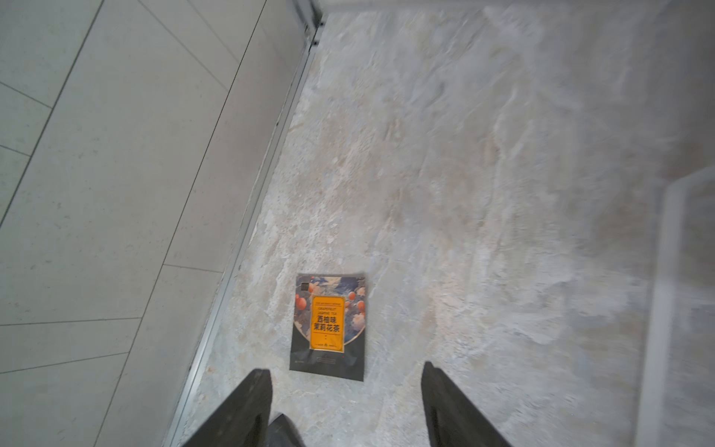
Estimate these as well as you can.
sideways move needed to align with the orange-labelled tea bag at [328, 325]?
20 millimetres left, roughly.
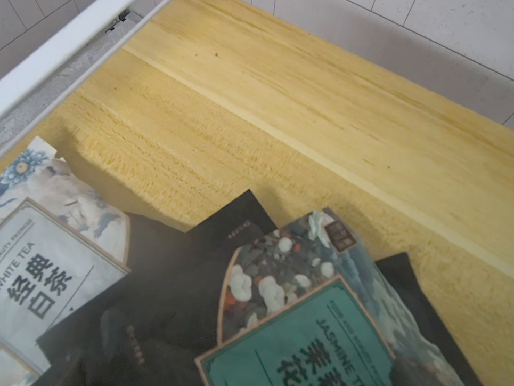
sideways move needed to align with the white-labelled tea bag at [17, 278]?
72 millimetres left, roughly.
